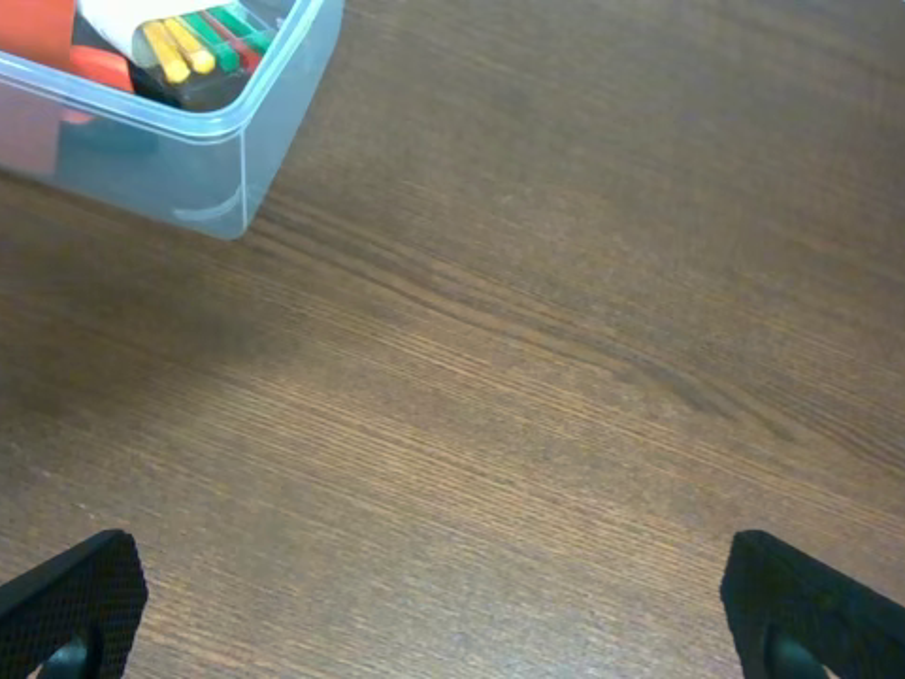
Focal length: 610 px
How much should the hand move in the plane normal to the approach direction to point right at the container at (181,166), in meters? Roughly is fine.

0.10 meters left, 0.03 meters up.

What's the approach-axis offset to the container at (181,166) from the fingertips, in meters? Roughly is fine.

0.18 meters.

